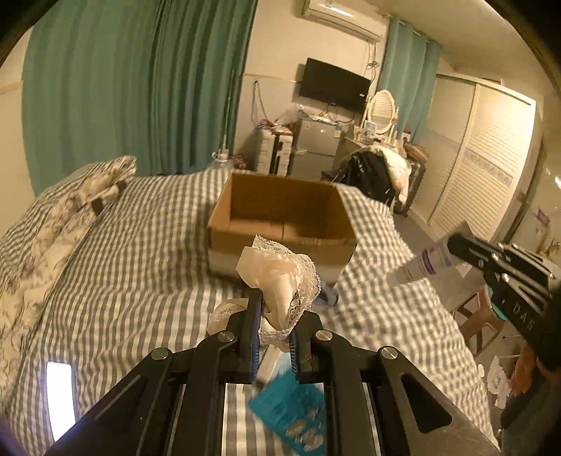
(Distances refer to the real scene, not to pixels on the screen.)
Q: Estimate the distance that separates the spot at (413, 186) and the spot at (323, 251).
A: 8.1 ft.
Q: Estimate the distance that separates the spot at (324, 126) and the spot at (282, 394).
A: 6.4 ft.
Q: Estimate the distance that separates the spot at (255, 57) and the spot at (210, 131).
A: 2.9 ft.
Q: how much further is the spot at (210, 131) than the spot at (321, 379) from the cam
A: 6.1 ft.
